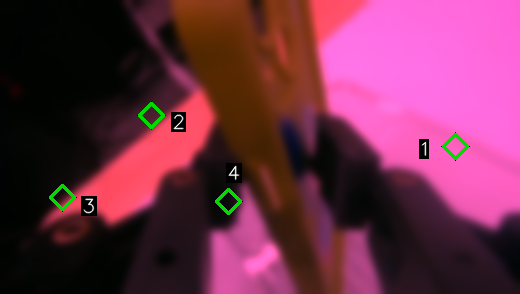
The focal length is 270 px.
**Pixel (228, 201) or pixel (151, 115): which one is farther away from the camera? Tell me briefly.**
Of pixel (228, 201) and pixel (151, 115), the one sitting further away is pixel (151, 115).

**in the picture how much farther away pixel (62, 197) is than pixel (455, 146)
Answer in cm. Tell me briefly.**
From the camera, pixel (62, 197) is more distant than pixel (455, 146) by 101.4 cm.

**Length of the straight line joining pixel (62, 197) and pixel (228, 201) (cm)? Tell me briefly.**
The estimated distance from pixel (228, 201) to pixel (62, 197) is 143.5 cm.

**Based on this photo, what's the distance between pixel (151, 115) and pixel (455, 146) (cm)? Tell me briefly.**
The straight-line distance between pixel (151, 115) and pixel (455, 146) is 147.7 cm.

